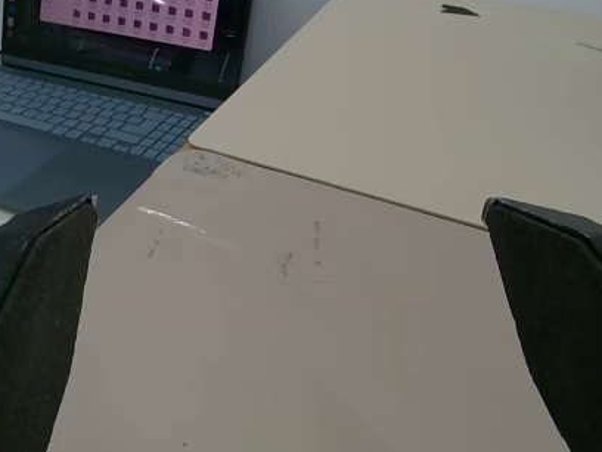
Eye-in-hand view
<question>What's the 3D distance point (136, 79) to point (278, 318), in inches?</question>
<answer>20.2 inches</answer>
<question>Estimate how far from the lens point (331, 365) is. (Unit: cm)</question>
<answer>20.9 centimetres</answer>
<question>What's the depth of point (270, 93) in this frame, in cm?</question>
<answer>38.3 centimetres</answer>
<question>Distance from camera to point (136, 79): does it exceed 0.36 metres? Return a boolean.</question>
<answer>true</answer>
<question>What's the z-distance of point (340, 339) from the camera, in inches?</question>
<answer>8.7 inches</answer>
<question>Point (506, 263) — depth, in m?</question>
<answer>0.099 metres</answer>
